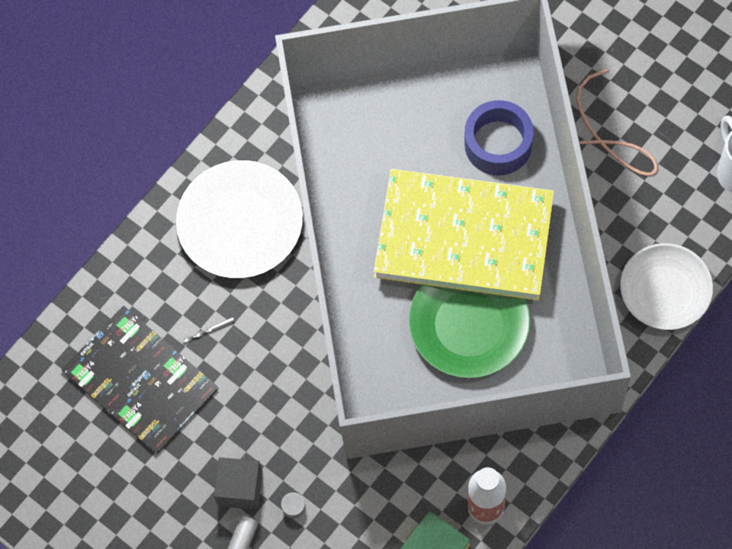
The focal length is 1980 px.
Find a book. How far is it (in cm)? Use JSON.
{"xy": [463, 234], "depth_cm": 289.9}
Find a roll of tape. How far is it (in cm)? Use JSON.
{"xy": [500, 115], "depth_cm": 298.9}
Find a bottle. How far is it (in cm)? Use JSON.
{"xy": [486, 496], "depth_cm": 268.0}
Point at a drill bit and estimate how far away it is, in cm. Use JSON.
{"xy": [210, 329], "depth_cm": 291.1}
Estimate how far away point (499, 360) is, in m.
2.861
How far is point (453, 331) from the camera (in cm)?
289.2
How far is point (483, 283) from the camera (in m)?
2.870
